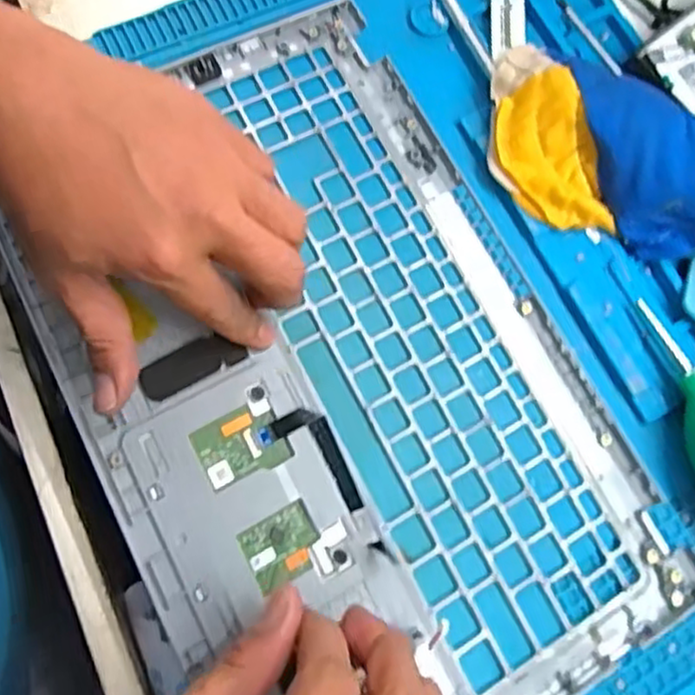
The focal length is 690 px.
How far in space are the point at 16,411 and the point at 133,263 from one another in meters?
0.138

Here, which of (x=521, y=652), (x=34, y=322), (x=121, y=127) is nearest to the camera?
(x=121, y=127)

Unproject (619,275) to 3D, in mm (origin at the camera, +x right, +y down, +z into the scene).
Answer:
(146, -44, 395)

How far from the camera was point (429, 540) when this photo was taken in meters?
0.359

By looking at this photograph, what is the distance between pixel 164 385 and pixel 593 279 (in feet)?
0.771

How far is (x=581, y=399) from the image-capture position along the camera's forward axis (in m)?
0.384

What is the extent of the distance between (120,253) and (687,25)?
1.237 ft

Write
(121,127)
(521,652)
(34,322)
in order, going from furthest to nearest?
1. (521,652)
2. (34,322)
3. (121,127)

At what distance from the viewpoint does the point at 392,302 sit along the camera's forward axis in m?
0.371

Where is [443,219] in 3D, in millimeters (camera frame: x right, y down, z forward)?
(51, -74, 384)

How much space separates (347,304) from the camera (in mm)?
366

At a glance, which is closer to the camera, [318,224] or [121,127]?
[121,127]

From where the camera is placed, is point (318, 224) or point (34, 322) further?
point (318, 224)

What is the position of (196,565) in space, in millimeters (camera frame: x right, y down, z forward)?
(-70, 94, 330)

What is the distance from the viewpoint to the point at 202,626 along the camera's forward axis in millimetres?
326

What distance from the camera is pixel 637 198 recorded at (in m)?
0.378

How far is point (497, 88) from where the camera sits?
382 millimetres

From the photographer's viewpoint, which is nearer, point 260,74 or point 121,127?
point 121,127

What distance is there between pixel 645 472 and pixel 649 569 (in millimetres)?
45

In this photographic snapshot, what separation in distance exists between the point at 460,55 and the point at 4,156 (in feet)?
0.897

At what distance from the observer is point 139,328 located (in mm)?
341

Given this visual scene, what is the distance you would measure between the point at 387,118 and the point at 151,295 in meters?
0.168

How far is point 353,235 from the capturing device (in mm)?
371
